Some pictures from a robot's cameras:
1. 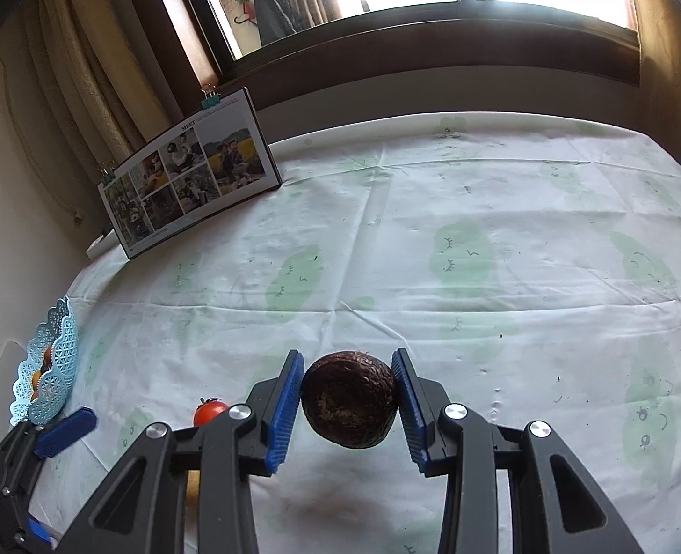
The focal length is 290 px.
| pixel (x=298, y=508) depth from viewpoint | 10.5cm |
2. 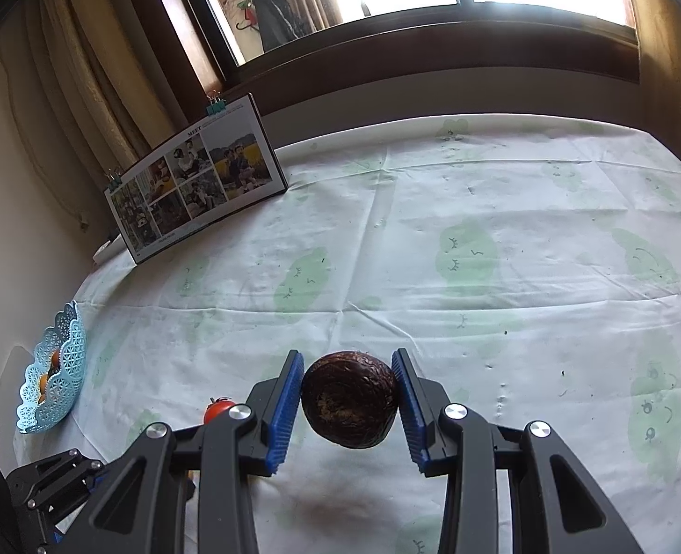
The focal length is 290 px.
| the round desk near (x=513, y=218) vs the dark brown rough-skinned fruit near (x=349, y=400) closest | The dark brown rough-skinned fruit |
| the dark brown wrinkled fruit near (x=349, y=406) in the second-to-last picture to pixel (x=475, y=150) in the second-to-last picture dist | 29.5cm |
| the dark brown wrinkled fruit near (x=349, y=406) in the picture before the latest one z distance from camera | 9.8cm |
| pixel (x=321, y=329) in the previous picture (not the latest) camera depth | 17.6cm |
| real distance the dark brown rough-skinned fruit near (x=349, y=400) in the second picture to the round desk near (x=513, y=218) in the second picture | 18.4cm |
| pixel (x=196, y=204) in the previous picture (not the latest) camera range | 35.3cm |
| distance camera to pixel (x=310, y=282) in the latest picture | 21.7cm |
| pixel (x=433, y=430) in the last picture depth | 7.0cm |
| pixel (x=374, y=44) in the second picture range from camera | 47.7cm |
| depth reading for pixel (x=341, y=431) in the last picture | 9.7cm |
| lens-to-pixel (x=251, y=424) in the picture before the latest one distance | 7.4cm |
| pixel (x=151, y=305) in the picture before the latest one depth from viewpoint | 26.4cm |
